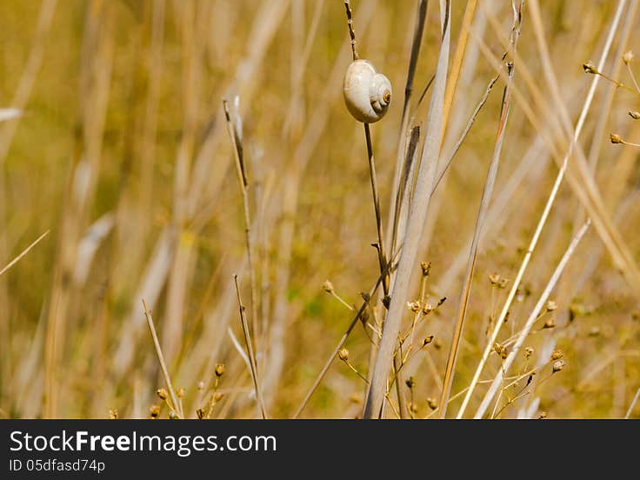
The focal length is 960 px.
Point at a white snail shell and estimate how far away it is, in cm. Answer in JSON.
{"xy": [366, 91], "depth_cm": 20.6}
